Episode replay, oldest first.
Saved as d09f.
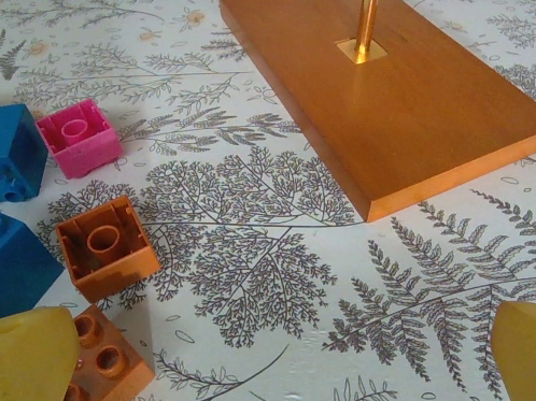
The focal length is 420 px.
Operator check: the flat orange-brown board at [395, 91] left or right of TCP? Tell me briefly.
Hmm, right.
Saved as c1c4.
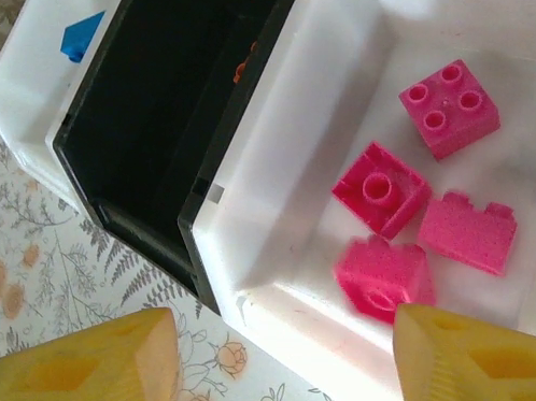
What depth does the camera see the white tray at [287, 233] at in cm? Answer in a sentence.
It's about 19.7 centimeters away.
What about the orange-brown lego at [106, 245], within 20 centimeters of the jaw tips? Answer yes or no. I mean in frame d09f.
Yes.
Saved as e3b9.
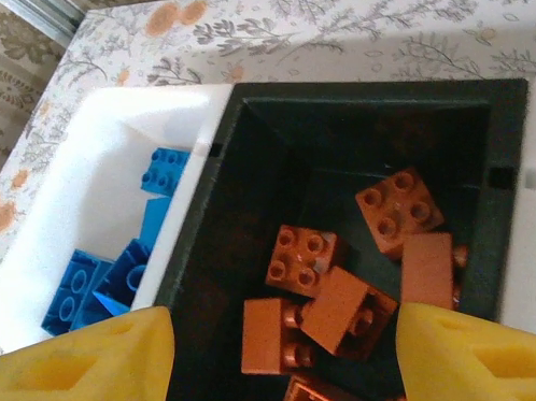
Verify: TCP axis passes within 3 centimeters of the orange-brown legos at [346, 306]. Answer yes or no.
No.
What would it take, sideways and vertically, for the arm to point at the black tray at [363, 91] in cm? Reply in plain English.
3.1 centimeters to the right and 3.0 centimeters up to line up with the black tray at [363, 91].
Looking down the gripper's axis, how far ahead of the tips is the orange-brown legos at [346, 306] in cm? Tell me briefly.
Around 6.2 centimeters forward.
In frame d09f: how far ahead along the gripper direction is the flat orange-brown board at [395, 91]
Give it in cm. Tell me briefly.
16.7 centimeters or so.
